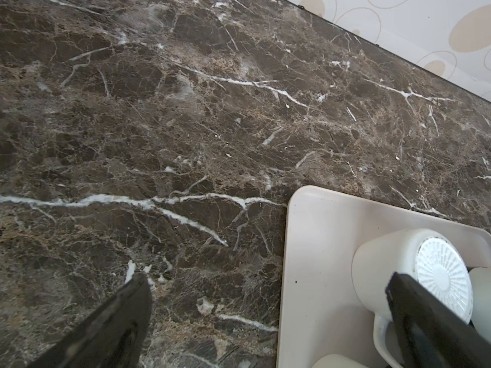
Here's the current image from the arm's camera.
> What's the lateral misalignment of the mug near (415,252) relative to the jaws?
1: right by 14.1cm
2: left by 14.1cm
1
> vertical gripper-frame offset to the tray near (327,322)?
1: up by 18.6cm
2: down by 18.6cm
2
> For the handle, what's the left/right correction for the gripper?
1: right by 12.6cm
2: left by 12.6cm
1
> In the wrist image, what vertical offset does the handle have from the end effector's pointing axis?
1: up by 18.7cm
2: down by 18.7cm
2
